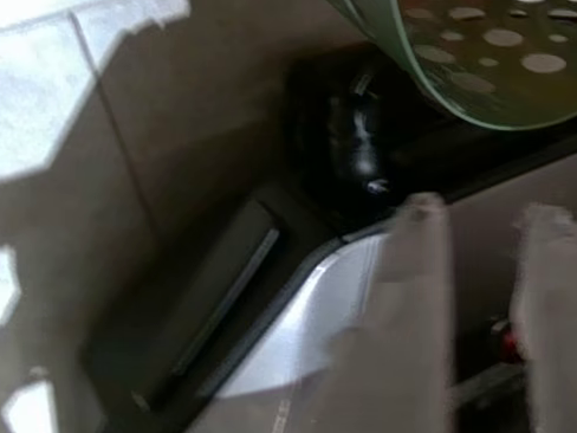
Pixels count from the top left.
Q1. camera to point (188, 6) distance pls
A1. Its depth is about 22.8 inches.

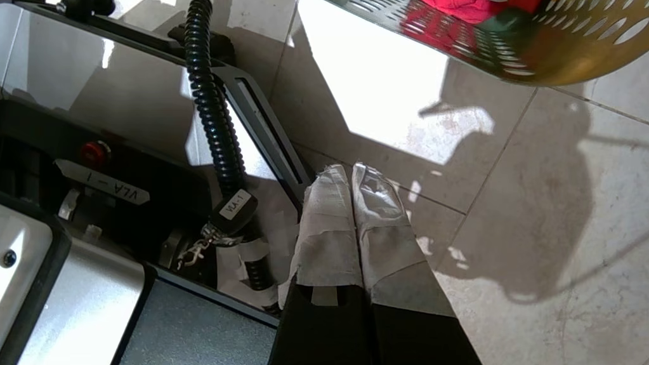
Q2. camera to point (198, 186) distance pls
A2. Its depth is about 16.2 inches.

